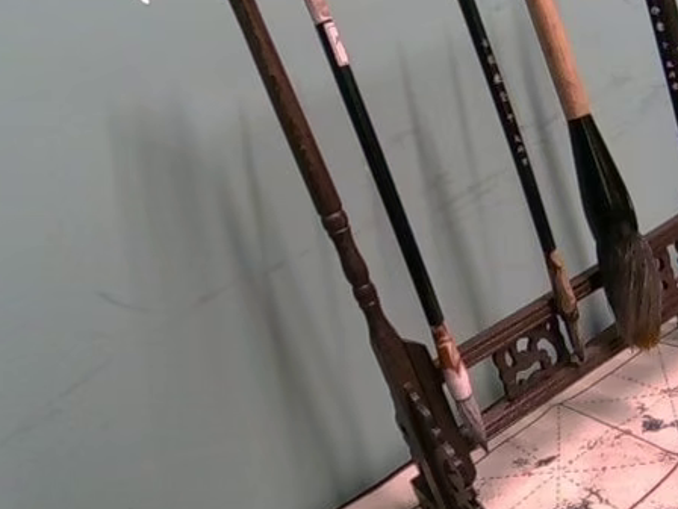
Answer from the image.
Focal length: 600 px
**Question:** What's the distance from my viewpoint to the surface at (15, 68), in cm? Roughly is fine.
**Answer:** ~40 centimeters

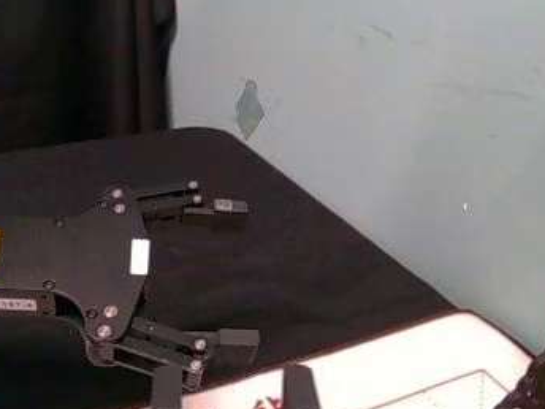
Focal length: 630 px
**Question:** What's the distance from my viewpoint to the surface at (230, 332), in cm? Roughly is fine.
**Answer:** ~28 centimeters

